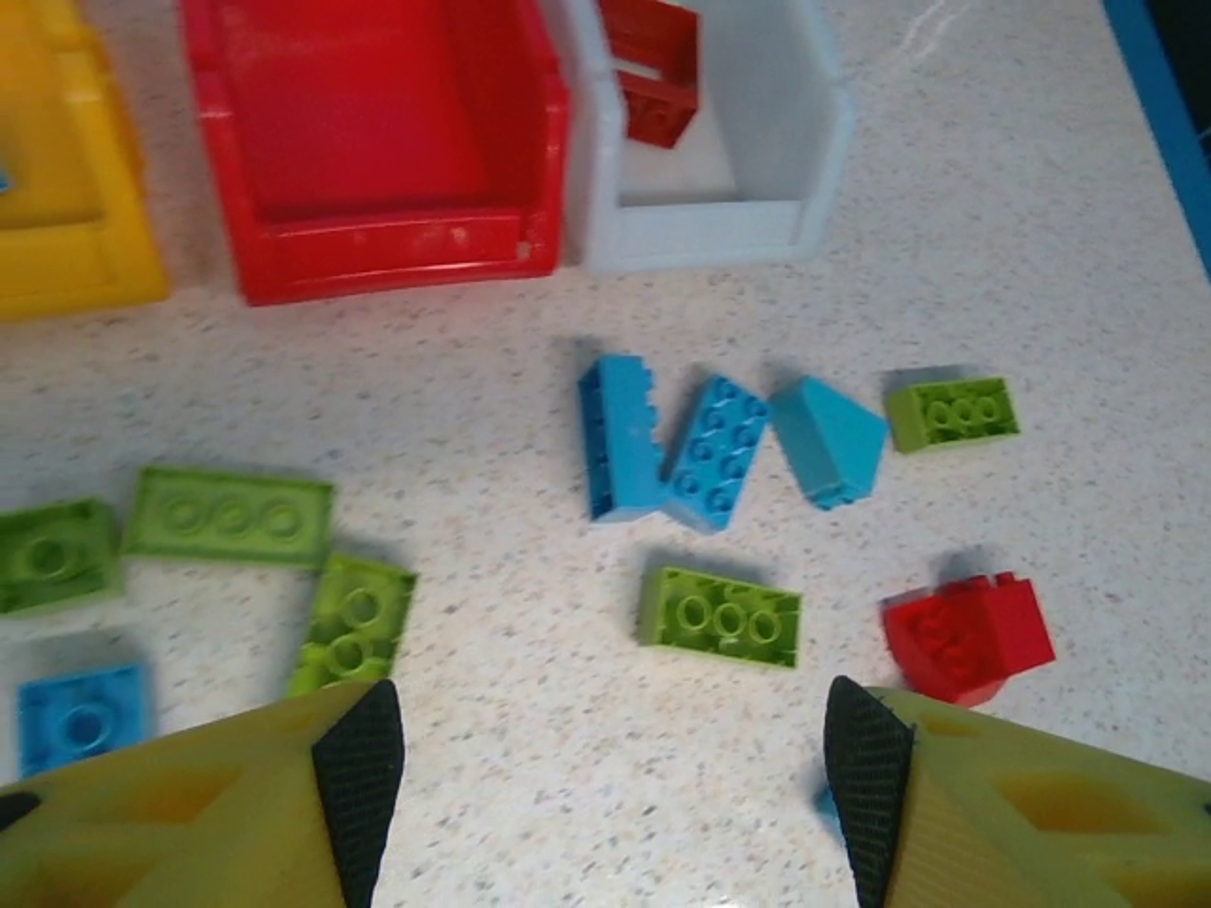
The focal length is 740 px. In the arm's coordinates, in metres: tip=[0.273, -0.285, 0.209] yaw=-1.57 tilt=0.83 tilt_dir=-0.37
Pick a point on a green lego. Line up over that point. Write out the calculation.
Green lego: pixel (701, 613)
Spot straight below the gripper: (420, 687)
Gap right in the picture ≈ 0.105 m
Gap up in the picture ≈ 0.029 m
Picture right, in the arm's axes = (cos(yaw), sin(yaw)) = (cos(-1.57), sin(-1.57)) = (0.001, -1.000)
Picture up, in the arm's axes = (-sin(yaw), cos(yaw)) = (1.000, 0.001)
Move = gap right × picture right + gap up × picture up = 0.105 × (0.001, -1.000) + 0.029 × (1.000, 0.001) = (0.029, -0.105) m
Target = tip + move = (0.273, -0.285) + (0.029, -0.105) = (0.302, -0.390) m
Length of the move = √(0.029² + (-0.105)²) = 0.109 m
Already lined up (within 0.02 m)? 0.109 ≥ 0.02, so no
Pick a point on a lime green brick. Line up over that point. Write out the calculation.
Lime green brick: pixel (364, 600)
Spot straight below the gripper: (420, 687)
Gap right in the picture ≈ -0.024 m
Gap up in the picture ≈ 0.030 m
Picture right, in the arm's axes = (cos(yaw), sin(yaw)) = (cos(-1.57), sin(-1.57)) = (0.001, -1.000)
Picture up, in the arm's axes = (-sin(yaw), cos(yaw)) = (1.000, 0.001)
Move = gap right × picture right + gap up × picture up = -0.024 × (0.001, -1.000) + 0.030 × (1.000, 0.001) = (0.030, 0.024) m
Target = tip + move = (0.273, -0.285) + (0.030, 0.024) = (0.303, -0.261) m
Length of the move = √(0.030² + 0.024²) = 0.038 m
Already lined up (within 0.02 m)? 0.038 ≥ 0.02, so no
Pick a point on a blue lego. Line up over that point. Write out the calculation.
Blue lego: pixel (708, 473)
Spot straight below the gripper: (420, 687)
Gap right in the picture ≈ 0.110 m
Gap up in the picture ≈ 0.088 m
Picture right, in the arm's axes = (cos(yaw), sin(yaw)) = (cos(-1.57), sin(-1.57)) = (0.001, -1.000)
Picture up, in the arm's axes = (-sin(yaw), cos(yaw)) = (1.000, 0.001)
Move = gap right × picture right + gap up × picture up = 0.110 × (0.001, -1.000) + 0.088 × (1.000, 0.001) = (0.088, -0.110) m
Target = tip + move = (0.273, -0.285) + (0.088, -0.110) = (0.361, -0.395) m
Length of the move = √(0.088² + (-0.110)²) = 0.141 m
Already lined up (within 0.02 m)? 0.141 ≥ 0.02, so no
